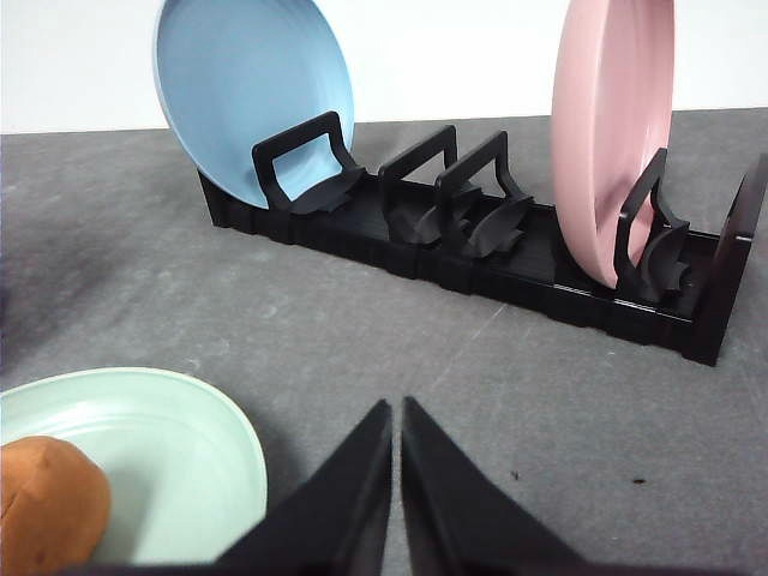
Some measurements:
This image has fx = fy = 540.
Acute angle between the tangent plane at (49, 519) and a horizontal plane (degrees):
77
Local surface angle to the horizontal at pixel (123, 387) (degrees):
52
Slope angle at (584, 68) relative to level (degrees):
66
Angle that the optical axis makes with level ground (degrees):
34
